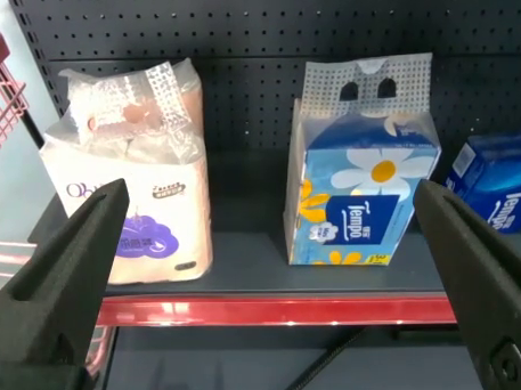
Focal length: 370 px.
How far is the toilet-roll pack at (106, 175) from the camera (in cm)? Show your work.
Physical span: about 15.3 cm
Edge pixels: (52, 179), (205, 168)
Apparent span = sqrt((205 - 52)^2 + (179 - 168)^2) = 153 px
Depth = focal length * physical span / apparent span = 370 * 15.3 / 153 = 37.0 cm
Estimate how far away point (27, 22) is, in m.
0.507
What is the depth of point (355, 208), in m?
0.419
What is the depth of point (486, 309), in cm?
8.8
